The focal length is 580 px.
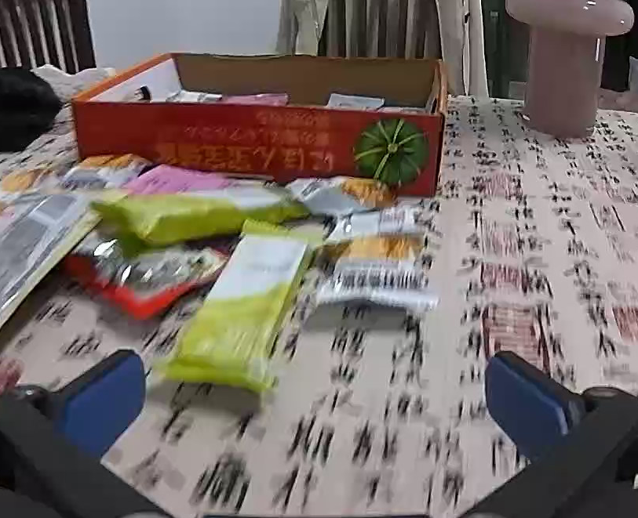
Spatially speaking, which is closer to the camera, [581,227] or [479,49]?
[581,227]

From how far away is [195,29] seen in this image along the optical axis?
1.87 m

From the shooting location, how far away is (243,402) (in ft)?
0.85

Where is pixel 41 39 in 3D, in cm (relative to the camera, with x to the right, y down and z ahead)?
(-61.2, -47.4, 111.5)

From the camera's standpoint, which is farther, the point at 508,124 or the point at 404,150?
the point at 508,124

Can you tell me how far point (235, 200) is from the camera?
0.38 m

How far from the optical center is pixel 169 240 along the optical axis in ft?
1.10

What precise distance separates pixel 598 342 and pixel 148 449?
0.766 feet

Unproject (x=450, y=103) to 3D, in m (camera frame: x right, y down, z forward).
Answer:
(0.164, -0.192, 0.697)

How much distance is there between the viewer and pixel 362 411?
256 mm

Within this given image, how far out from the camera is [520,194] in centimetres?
45.6

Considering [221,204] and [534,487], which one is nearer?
[534,487]

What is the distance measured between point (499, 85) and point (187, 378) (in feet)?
7.25

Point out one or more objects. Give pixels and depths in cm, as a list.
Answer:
- tablecloth (592, 283): 34.1 cm
- bench (592, 220): 41.5 cm
- white snack packet (376, 279): 30.8 cm

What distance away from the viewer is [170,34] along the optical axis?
5.880 feet

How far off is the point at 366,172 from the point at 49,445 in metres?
0.39

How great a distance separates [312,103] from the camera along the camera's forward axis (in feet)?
2.11

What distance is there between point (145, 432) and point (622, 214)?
1.265ft
